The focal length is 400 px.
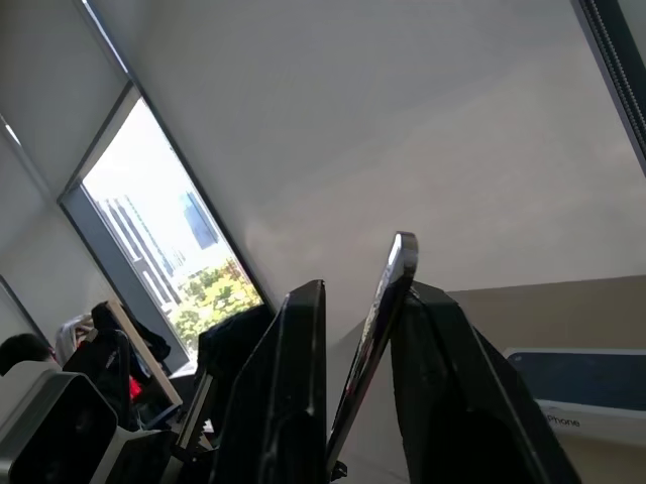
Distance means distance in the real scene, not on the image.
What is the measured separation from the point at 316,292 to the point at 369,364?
0.02 meters

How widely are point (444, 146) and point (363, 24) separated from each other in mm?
299

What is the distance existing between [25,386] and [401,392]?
128 millimetres

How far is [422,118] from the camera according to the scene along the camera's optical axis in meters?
0.83

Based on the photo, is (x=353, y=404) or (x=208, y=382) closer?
(x=353, y=404)

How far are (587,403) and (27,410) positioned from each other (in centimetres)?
39.6

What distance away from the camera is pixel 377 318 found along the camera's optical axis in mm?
81

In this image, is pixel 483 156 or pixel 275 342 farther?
pixel 483 156

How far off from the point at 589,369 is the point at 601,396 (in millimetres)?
39

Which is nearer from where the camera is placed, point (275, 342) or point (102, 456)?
point (275, 342)

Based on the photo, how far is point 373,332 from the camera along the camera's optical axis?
0.08 metres

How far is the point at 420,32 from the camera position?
77.2cm

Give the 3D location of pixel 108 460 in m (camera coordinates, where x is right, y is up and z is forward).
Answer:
(-0.085, -0.089, 0.161)

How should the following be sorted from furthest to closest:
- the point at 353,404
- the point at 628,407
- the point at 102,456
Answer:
the point at 628,407 > the point at 102,456 > the point at 353,404

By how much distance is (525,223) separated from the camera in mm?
817

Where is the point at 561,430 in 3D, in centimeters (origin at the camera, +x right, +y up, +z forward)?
(22.2, -17.4, 36.6)

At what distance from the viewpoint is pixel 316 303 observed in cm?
8.0

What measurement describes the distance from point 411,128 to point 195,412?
77.7cm

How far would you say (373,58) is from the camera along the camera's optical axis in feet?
2.75

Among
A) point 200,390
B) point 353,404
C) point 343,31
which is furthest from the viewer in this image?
point 343,31

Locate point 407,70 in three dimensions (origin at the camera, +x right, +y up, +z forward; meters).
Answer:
(0.178, 0.344, 0.811)

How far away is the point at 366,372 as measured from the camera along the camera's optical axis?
87mm

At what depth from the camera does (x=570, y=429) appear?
14.11 inches
